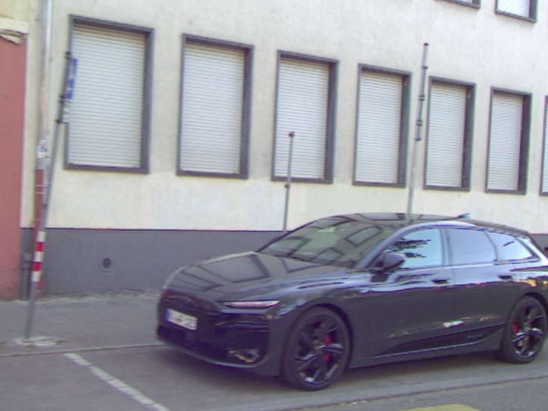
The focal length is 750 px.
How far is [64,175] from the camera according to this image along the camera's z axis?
10.2 meters

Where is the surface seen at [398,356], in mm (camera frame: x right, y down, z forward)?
(1271, 1508, 7970)

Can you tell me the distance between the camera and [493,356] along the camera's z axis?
8425 millimetres

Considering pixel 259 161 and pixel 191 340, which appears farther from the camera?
pixel 259 161

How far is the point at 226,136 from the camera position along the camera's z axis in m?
12.0

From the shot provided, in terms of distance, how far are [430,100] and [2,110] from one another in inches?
337

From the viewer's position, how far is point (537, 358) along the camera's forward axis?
334 inches

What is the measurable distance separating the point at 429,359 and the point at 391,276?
1214 mm

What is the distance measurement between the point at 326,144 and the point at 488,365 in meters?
5.94

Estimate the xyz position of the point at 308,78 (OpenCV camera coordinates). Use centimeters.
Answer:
(56, -209, 1305)

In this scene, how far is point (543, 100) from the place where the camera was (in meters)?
17.3

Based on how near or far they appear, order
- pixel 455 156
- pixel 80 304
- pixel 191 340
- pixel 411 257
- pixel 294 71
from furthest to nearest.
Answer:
pixel 455 156
pixel 294 71
pixel 80 304
pixel 411 257
pixel 191 340

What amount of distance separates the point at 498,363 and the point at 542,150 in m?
10.2

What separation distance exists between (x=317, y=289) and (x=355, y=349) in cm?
74

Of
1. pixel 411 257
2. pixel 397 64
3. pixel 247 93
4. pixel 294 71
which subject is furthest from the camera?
pixel 397 64

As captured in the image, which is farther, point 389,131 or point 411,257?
point 389,131

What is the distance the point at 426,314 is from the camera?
7555mm

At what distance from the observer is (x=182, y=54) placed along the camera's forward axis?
1145 cm

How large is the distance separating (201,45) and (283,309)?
6.25m

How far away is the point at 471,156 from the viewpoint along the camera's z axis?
15.6 m

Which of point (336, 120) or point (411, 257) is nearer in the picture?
point (411, 257)

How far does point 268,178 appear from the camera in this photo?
40.6 ft

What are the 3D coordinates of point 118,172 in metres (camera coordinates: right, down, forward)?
(-2.27, -0.47, 10.66)
